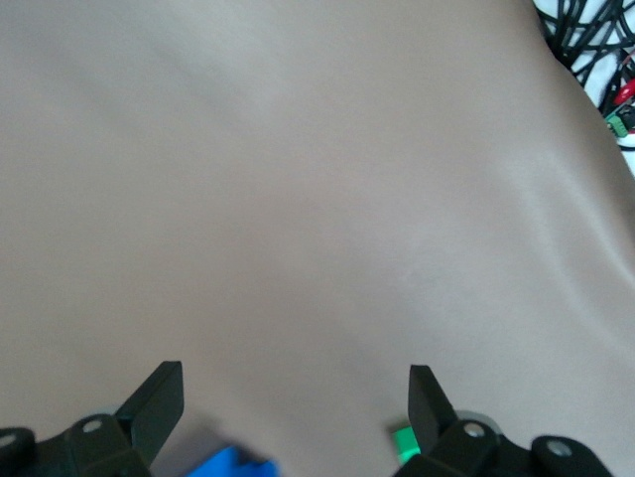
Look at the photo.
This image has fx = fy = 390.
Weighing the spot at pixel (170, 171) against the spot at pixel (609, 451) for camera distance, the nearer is the spot at pixel (170, 171).
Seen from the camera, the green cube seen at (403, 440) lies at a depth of 486 mm.
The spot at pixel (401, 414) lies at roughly 480 mm from the camera.
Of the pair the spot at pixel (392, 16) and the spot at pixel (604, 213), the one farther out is the spot at pixel (604, 213).
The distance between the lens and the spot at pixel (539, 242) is 423 mm.
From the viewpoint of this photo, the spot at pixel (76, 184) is 390 mm away.
